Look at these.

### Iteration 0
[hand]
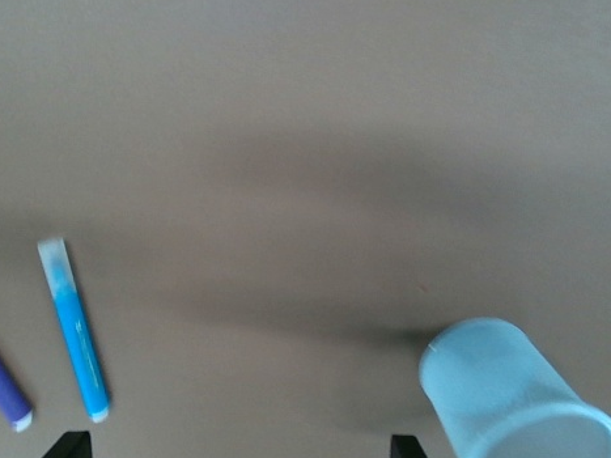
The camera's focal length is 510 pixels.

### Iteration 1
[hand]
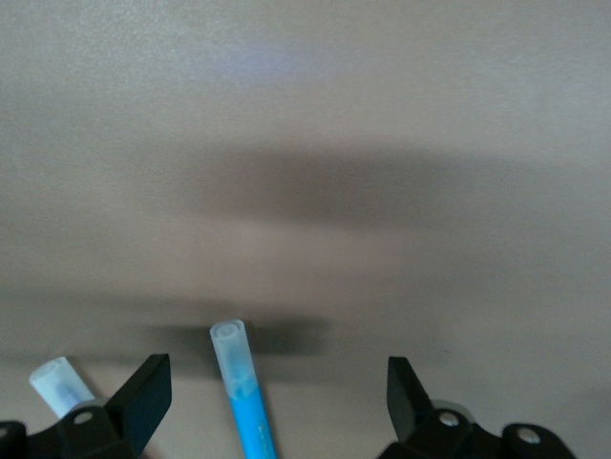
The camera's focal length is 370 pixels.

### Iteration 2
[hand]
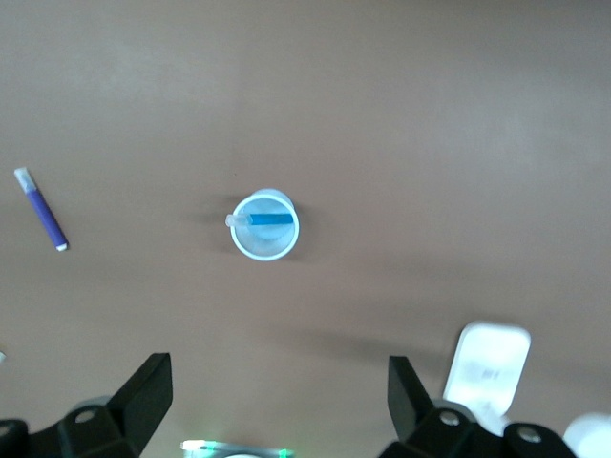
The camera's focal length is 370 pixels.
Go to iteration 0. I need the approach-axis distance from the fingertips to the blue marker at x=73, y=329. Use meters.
approx. 0.168 m
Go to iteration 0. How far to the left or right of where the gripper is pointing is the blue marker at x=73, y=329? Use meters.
0.122 m left
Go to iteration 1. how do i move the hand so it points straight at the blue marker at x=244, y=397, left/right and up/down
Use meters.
0.020 m left, 0.021 m down
